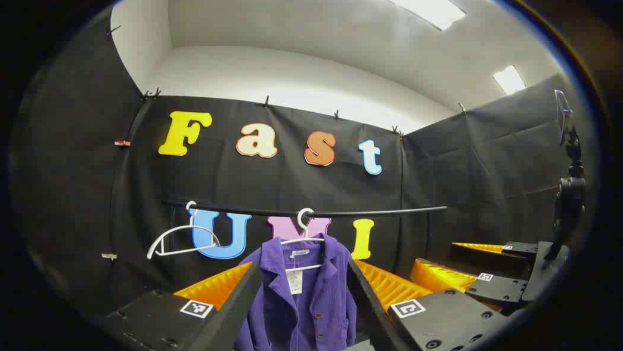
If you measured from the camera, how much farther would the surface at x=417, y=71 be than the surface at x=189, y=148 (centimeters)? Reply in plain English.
96.4 centimetres more distance.
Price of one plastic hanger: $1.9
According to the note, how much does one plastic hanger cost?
$1.9
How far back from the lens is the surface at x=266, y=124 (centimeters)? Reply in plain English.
Roughly 113.3 centimetres from the viewpoint.
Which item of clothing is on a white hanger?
The purple jacket
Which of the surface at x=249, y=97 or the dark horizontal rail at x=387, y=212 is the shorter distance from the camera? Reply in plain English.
Going with the dark horizontal rail at x=387, y=212.
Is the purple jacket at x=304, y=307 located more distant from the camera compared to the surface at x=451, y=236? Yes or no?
no
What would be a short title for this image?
Purple jacket hanging before a black backdrop
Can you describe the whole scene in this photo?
A wide fisheye view shows a purple jacket on a white hanger in front of a black fabric backdrop with a dark rail running across it. Large colorful letters decorate the backdrop, and another white hanger hangs to the left. Gripper parts with orange-yellow fingers and black-and-white square markers are visible along the bottom and right.
